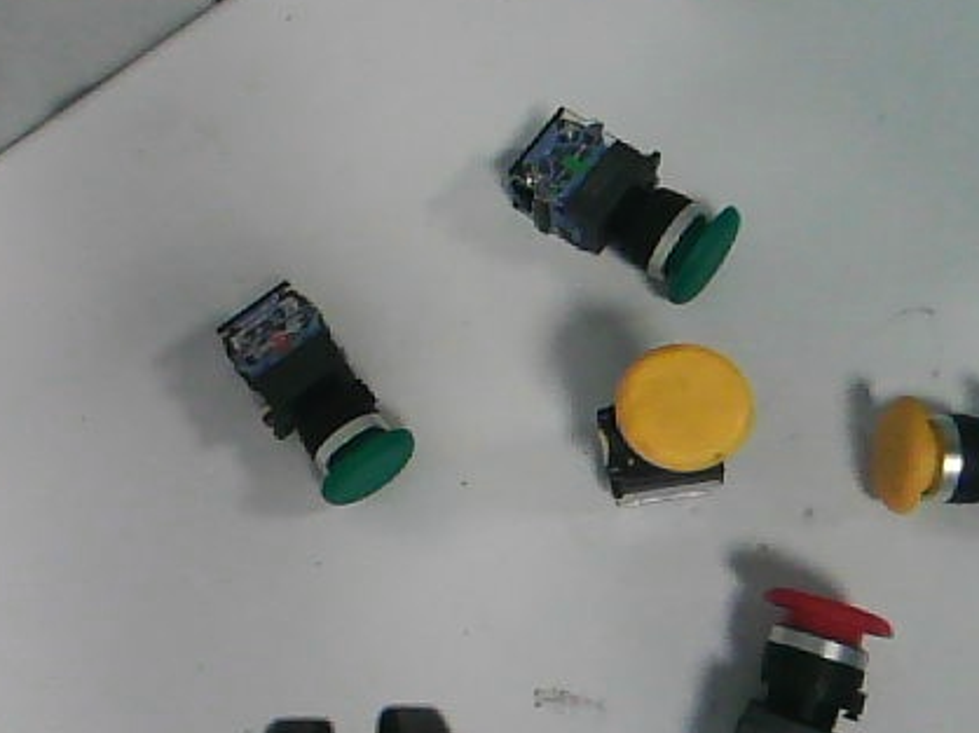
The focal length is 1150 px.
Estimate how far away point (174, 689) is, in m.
0.40
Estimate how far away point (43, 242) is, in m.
0.45
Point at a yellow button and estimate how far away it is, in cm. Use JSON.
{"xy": [687, 410], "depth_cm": 33.2}
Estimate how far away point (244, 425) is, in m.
0.41
